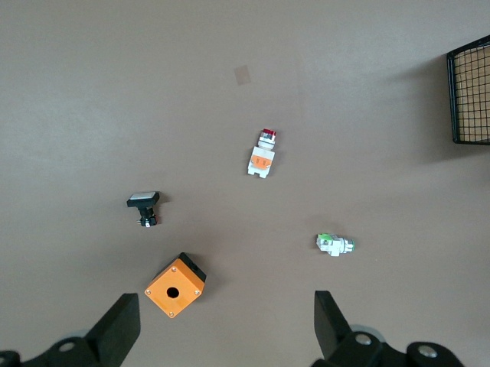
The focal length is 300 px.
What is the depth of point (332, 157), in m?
0.533
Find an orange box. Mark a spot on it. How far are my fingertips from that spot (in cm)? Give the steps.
Where the fingertips would meet: at (228, 298), depth ~ 16.4 cm
Orange box: at (178, 286), depth ~ 51.4 cm
Forward = object depth - fingertip depth = 51.4 - 16.4 = 35.0 cm
Right of the fingertips ~ -11.0 cm
Down from the fingertips ~ 11.1 cm
Total distance = sqrt(forward**2 + right**2 + down**2) = sqrt(35.0**2 + (-11.0)**2 + 11.1**2) = 38.3 cm
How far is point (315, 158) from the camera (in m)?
0.534
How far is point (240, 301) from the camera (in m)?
0.588
